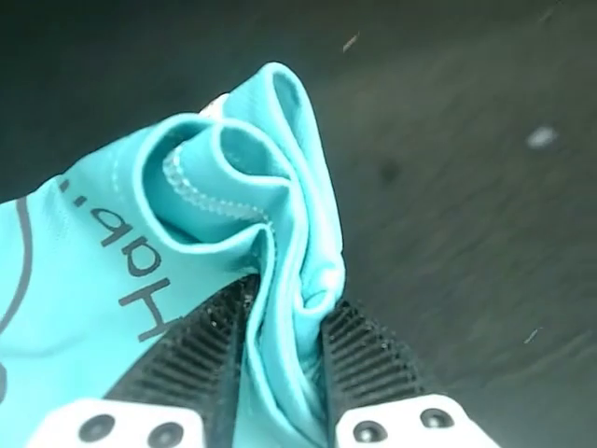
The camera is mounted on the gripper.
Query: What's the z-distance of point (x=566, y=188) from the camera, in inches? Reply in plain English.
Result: Looking through the camera, point (x=566, y=188) is about 7.3 inches away.
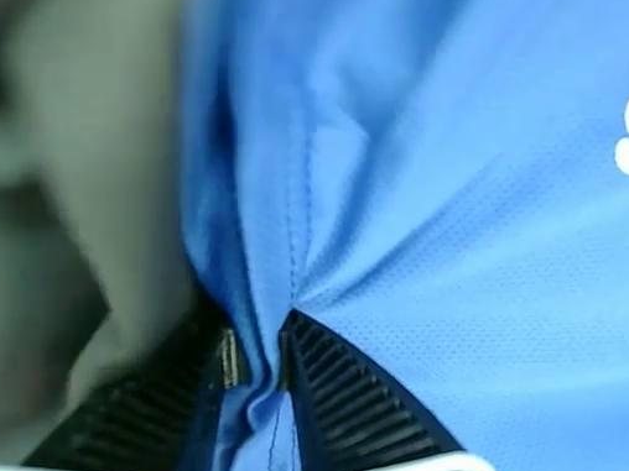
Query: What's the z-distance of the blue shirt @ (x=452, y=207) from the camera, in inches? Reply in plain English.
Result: Looking through the camera, the blue shirt @ (x=452, y=207) is about 5.1 inches away.
